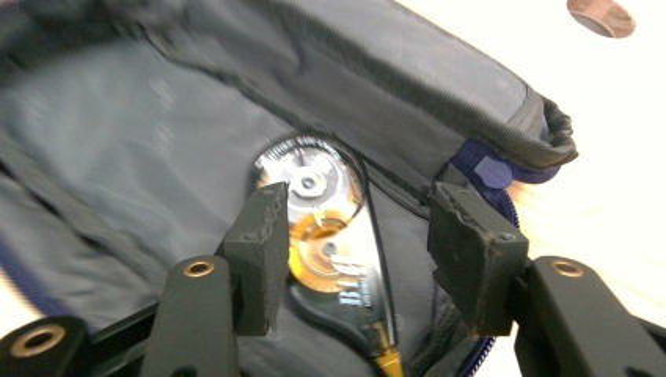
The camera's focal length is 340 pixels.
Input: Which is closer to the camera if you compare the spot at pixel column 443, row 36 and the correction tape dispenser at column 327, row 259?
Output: the correction tape dispenser at column 327, row 259
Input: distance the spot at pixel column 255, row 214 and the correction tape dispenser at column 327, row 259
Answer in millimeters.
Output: 50 mm
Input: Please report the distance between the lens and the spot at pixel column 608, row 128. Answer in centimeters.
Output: 19.4 cm
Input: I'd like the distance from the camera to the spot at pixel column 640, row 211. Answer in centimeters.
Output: 17.0 cm
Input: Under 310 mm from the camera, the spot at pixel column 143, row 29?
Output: yep
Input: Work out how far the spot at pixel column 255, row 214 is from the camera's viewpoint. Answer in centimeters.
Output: 8.1 cm
